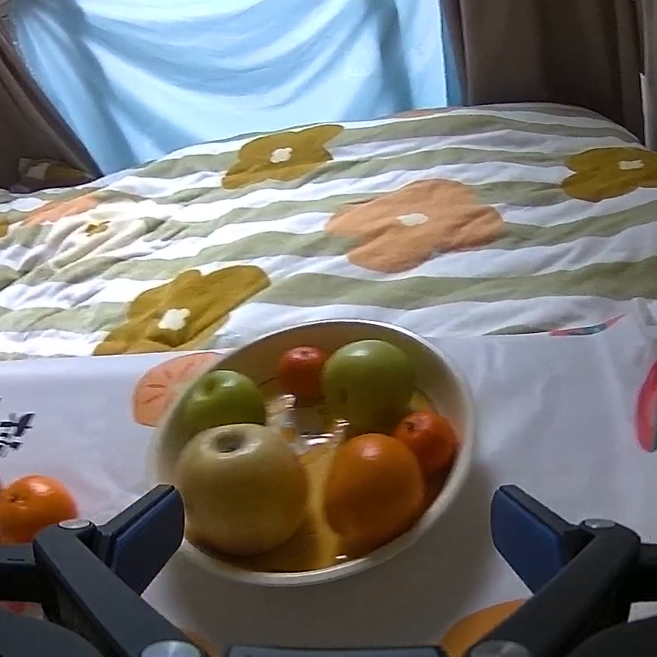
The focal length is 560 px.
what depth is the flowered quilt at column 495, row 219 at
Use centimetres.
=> Approximately 84.9 cm
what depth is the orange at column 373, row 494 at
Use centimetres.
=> Approximately 26.1 cm
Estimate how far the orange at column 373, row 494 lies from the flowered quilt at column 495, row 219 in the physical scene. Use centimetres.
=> Approximately 69.7 cm
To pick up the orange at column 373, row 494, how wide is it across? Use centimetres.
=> Approximately 5.1 cm
